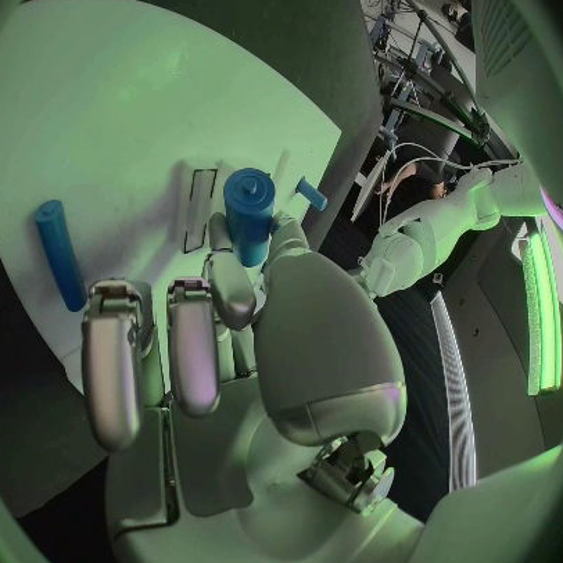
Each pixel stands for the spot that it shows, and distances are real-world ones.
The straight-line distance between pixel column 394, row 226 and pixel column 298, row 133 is 26.7 centimeters.
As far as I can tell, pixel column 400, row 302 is 202.9 centimeters from the camera.
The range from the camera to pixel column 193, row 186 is 10.2 centimeters.
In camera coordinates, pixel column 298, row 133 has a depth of 18.2 centimeters.
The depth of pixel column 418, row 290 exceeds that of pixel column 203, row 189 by 253.2 centimeters.
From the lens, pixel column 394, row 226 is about 33.8 centimeters away.
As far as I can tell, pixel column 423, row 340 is 185.5 centimeters from the camera.
